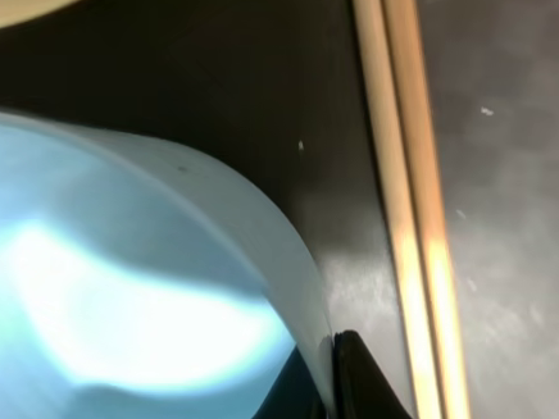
### For this image, determine the depth of the spot at pixel <167, 242>. Tell me briefly.
Depth: 5.1 in.

### Tell me the distance from the camera to the spot at pixel <280, 78>. Tell me briefly.
4.5 in or so.

### If you measured straight from the spot at pixel <150, 291> to the spot at pixel <213, 332> with a ruler, what would you get? Tell me briefly.
Close to 0.9 in.

### Work out which of the spot at pixel <213, 332> and the spot at pixel <364, 31> is closer to the camera. Tell me briefly.
The spot at pixel <364, 31> is closer to the camera.

### Could you work out the distance between the spot at pixel <372, 74> and the spot at pixel <280, 78>? Tell me briefly.
Looks like 1.0 in.

### What is the distance between the camera and the spot at pixel <150, 291>? Tell me briefly.
Somewhere near 5.4 in.

### Distance between the spot at pixel <281, 122> and the spot at pixel <364, 31> please
Tell me briefly.
The distance is about 1.3 in.

### How far is the spot at pixel <281, 122> from me, looking through this camera? Tell me briefly.
That's 4.6 in.

